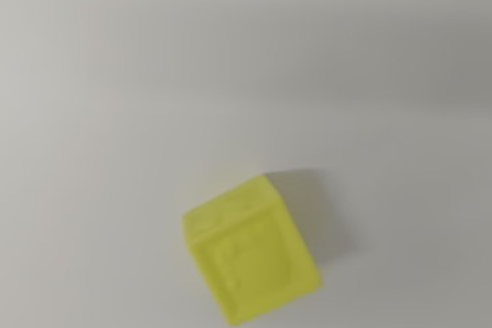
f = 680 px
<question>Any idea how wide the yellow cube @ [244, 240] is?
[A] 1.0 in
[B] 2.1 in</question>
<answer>B</answer>
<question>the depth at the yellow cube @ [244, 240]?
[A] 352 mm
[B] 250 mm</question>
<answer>A</answer>
